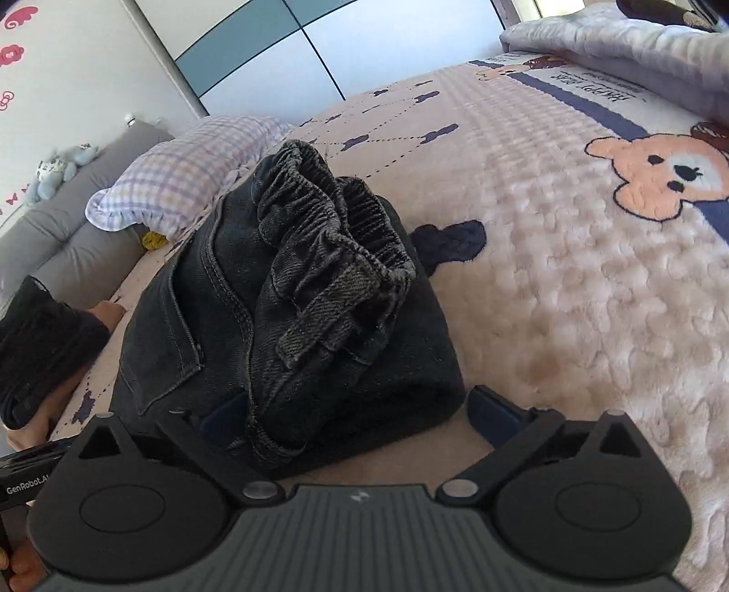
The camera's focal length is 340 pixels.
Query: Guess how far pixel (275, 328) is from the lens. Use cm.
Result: roughly 12.3 centimeters
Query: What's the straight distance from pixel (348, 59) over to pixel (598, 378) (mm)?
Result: roughly 1710 millimeters
